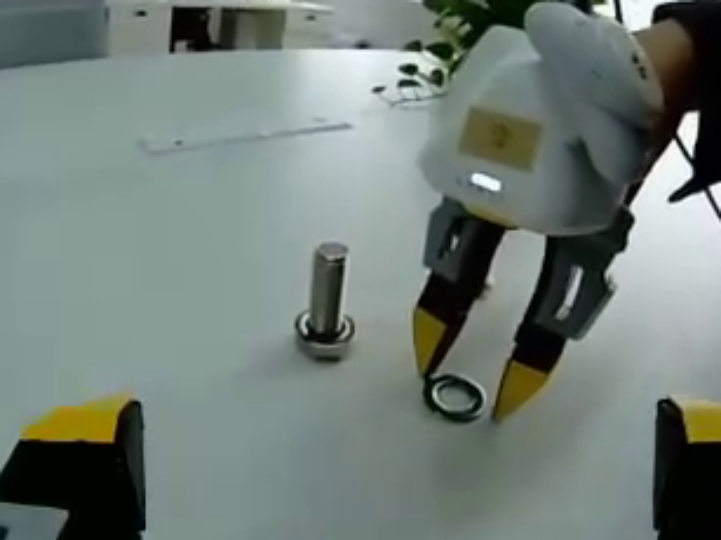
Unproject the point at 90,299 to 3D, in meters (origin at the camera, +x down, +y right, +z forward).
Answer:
(0.025, -0.176, 0.293)

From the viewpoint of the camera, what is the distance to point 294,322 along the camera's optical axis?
0.288 m

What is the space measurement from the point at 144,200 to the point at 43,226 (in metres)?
0.098

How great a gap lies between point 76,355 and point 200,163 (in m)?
0.303

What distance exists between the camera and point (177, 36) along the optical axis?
10.000 feet

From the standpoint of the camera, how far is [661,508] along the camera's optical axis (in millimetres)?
81

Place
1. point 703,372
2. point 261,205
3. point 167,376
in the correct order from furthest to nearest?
point 261,205, point 703,372, point 167,376

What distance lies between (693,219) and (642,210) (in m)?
0.091

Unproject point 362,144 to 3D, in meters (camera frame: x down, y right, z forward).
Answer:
(-0.161, 0.003, 0.626)

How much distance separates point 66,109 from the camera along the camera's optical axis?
60.6cm

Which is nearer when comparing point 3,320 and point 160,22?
point 3,320

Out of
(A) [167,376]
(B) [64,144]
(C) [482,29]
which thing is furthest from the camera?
(C) [482,29]

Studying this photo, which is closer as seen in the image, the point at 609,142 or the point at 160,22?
the point at 609,142

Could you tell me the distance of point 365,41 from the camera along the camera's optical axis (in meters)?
3.447

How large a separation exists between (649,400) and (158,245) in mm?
364

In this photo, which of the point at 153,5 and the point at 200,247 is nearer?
the point at 200,247

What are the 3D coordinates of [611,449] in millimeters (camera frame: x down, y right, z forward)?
(107, 139, 244)

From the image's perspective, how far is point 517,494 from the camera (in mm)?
218

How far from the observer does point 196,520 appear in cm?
18.7

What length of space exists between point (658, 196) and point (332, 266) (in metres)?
0.586

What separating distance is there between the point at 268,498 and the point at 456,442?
0.099m

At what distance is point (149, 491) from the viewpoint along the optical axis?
0.633 ft

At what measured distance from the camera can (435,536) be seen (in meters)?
0.197
